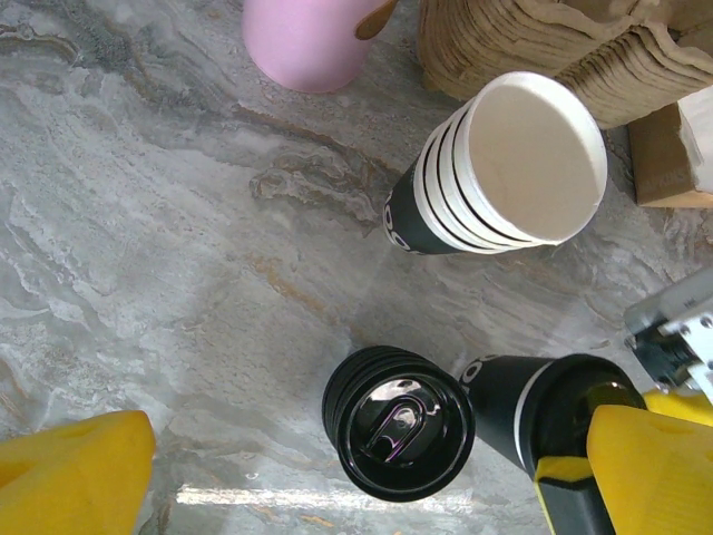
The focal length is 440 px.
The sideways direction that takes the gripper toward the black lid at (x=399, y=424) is right.
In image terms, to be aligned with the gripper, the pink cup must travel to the right.
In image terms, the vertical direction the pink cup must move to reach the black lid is down.
